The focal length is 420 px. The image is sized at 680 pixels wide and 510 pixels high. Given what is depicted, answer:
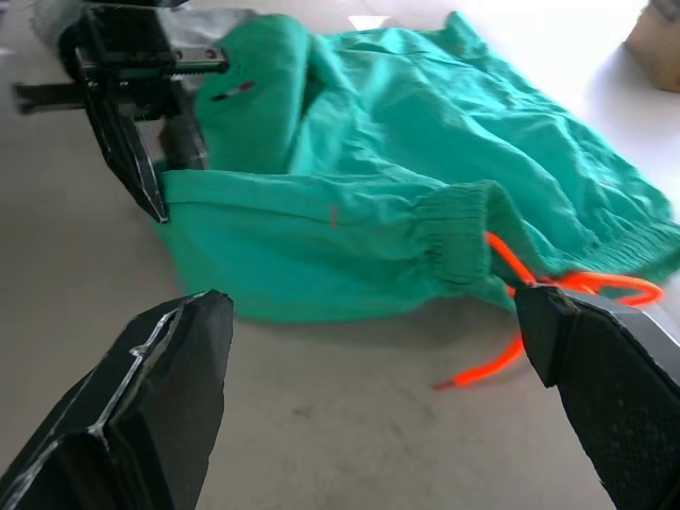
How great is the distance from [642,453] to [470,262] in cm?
11.9

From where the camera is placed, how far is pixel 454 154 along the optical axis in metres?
0.28

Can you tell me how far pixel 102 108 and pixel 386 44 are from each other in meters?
0.28

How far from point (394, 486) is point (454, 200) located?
0.392 ft

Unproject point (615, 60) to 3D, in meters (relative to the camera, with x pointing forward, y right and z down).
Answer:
(0.452, 0.305, -0.216)

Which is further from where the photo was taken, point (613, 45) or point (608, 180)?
point (613, 45)

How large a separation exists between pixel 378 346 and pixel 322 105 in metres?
0.18

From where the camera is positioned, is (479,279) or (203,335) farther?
(479,279)

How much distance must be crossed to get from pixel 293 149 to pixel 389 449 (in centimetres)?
17.2

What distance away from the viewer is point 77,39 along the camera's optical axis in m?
0.22

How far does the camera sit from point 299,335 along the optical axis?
0.20 meters

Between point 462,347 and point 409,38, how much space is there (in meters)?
0.34

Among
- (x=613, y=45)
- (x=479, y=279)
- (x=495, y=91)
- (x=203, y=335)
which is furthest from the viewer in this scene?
(x=613, y=45)

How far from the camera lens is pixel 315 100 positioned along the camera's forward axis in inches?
11.68

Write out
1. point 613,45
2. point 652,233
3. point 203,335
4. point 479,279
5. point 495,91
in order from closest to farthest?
1. point 203,335
2. point 479,279
3. point 652,233
4. point 495,91
5. point 613,45

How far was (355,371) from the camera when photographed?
0.644ft

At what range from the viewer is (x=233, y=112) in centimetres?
26.7

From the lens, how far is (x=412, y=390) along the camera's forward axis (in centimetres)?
19.2

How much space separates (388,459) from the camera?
173mm

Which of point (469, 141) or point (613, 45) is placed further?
point (613, 45)

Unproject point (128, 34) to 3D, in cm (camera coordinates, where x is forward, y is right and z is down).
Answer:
(22.4, -11.7, -12.1)

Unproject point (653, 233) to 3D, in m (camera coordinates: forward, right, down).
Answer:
(0.251, 0.192, -0.013)

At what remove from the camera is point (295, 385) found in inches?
7.49
